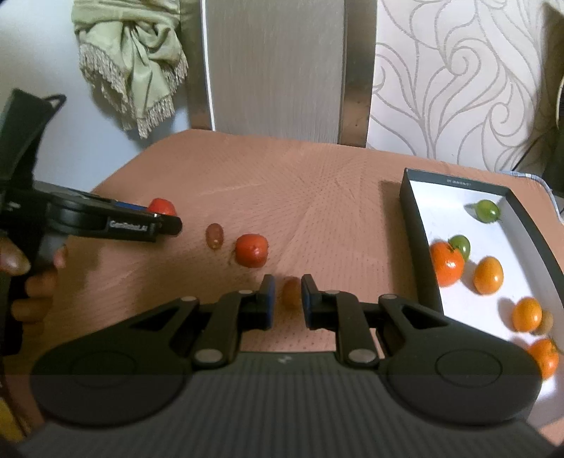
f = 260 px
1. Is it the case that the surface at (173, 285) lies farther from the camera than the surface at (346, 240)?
Nope.
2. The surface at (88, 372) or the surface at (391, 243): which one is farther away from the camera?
The surface at (391, 243).
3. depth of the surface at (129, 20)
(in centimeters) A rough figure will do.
31 centimeters.
